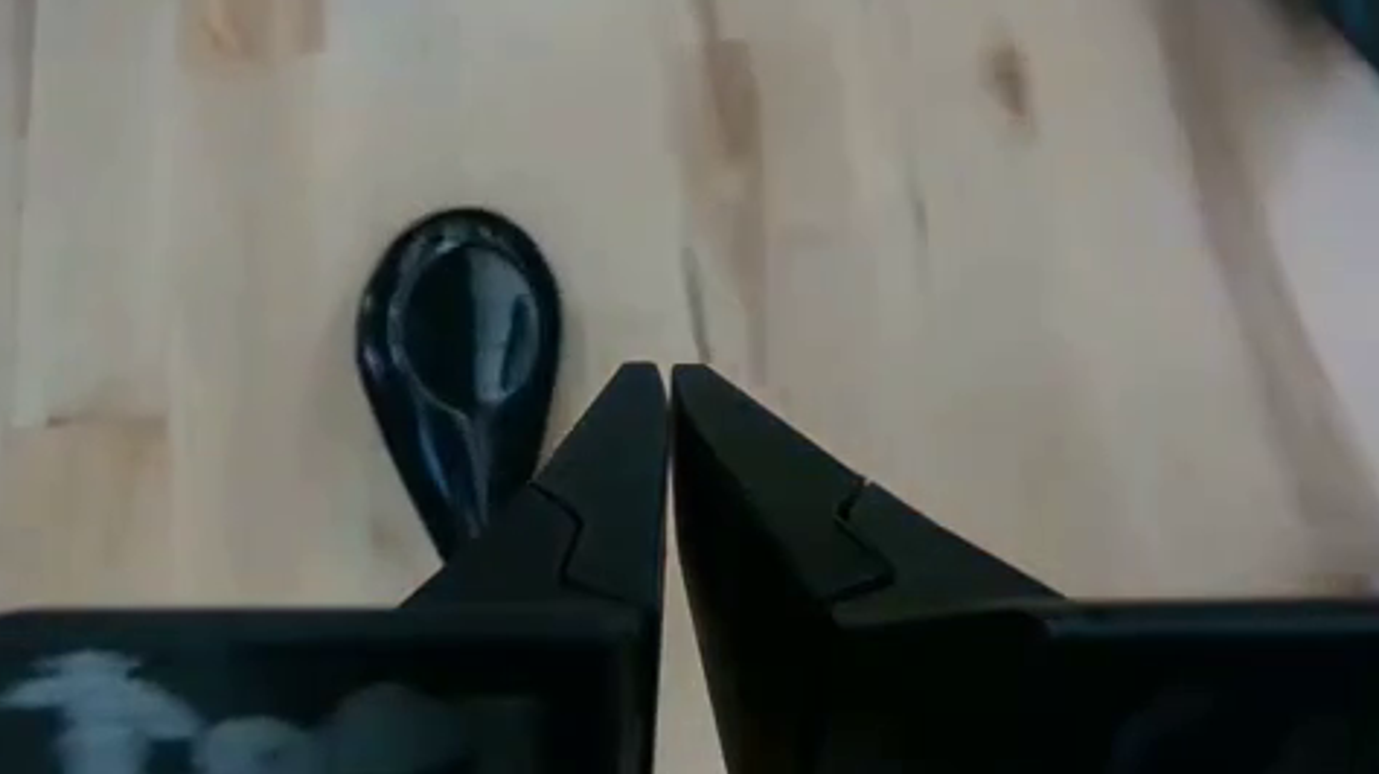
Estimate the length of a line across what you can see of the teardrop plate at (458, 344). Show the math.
Physical size ≈ 4.6 cm
Edges: (373, 412), (560, 339)
Size in the image = √((560 − 373)² + (412 − 339)²) = 201 px
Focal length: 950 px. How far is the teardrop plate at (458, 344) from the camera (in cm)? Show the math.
Distance from the camera = focal length × physical size / size in the image = 950 × 4.6 / 201 = 21.7 cm
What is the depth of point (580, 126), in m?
0.241
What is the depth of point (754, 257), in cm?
22.7
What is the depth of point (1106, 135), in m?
0.224
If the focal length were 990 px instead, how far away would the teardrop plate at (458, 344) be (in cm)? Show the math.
Distance from the camera = focal length × physical size / size in the image = 990 × 4.6 / 201 = 22.7 cm
